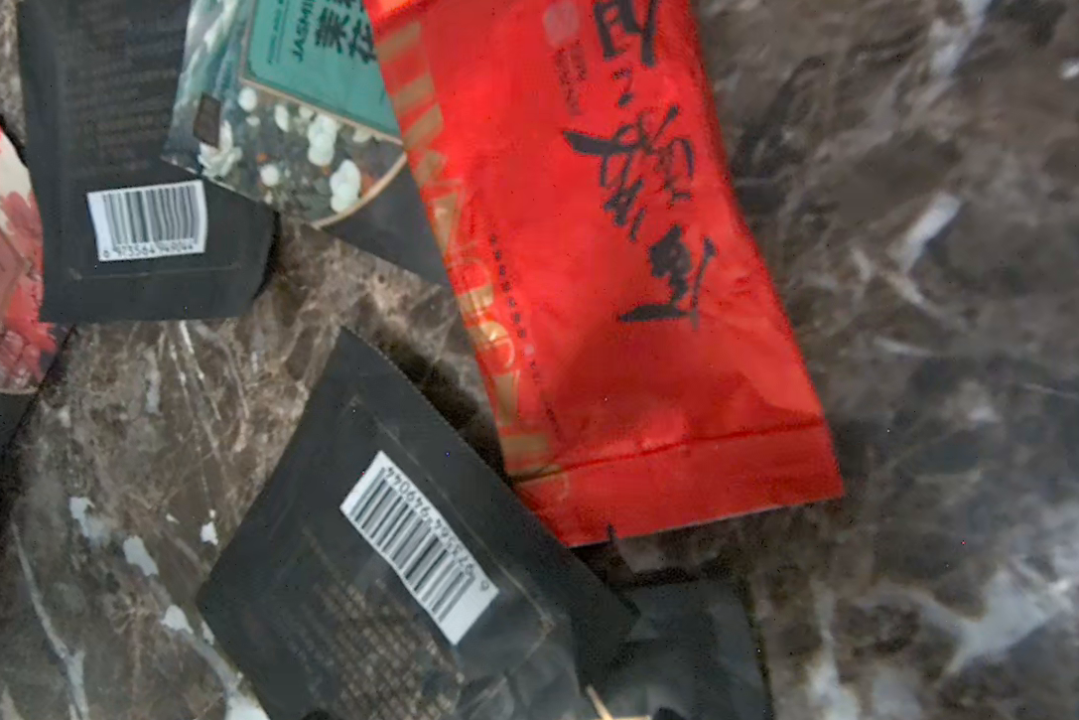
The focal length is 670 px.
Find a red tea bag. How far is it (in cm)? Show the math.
Pixel: (640, 360)
Endpoints: (438, 240), (724, 157)
Size in pixels = √((724 − 438)² + (240 − 157)²) = 298 px
Real size ≈ 4.8 cm
Distance = focal length × real size / size in pixels = 670 × 4.8 / 298 = 10.8 cm
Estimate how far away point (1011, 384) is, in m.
0.097
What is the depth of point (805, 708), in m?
0.112
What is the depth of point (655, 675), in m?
0.118
